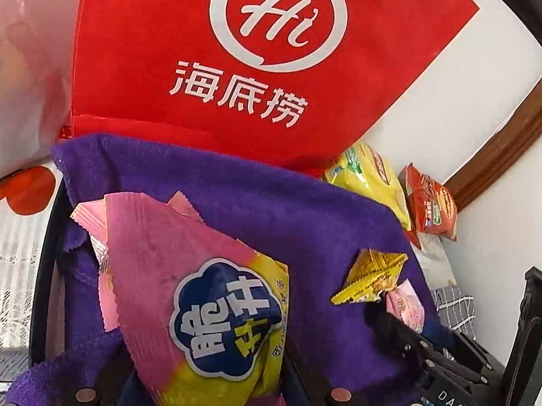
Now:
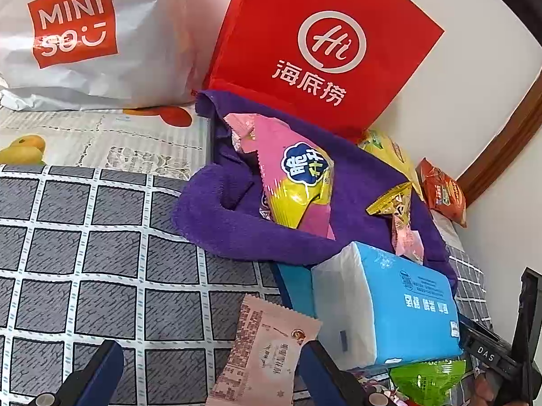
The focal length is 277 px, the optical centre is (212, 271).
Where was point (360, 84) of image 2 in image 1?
[333, 89]
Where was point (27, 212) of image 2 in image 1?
out of view
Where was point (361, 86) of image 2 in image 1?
[335, 93]
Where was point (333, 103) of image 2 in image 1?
[285, 123]
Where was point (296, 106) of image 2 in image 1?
[216, 135]
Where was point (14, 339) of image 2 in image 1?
out of view
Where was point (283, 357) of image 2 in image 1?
out of view
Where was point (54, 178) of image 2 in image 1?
out of view
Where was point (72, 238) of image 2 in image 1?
out of view
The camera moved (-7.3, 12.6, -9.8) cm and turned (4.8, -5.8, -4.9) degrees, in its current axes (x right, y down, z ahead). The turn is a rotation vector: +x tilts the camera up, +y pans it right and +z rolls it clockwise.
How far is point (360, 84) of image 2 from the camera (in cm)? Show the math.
In image 1: (333, 89)
Lens distortion: too large to triangulate
Estimated depth ≈ 24.7 cm
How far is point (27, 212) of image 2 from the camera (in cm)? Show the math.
In image 1: out of view, so can't triangulate
Estimated depth ≈ 16.4 cm
